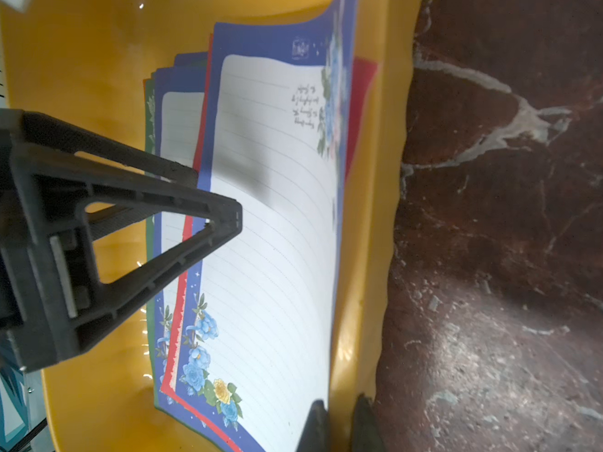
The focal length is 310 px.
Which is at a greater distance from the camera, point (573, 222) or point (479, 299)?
point (479, 299)

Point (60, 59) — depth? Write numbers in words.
twenty centimetres

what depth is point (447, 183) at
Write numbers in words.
thirteen centimetres

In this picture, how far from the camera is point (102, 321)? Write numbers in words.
twelve centimetres

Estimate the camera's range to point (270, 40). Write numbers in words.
sixteen centimetres

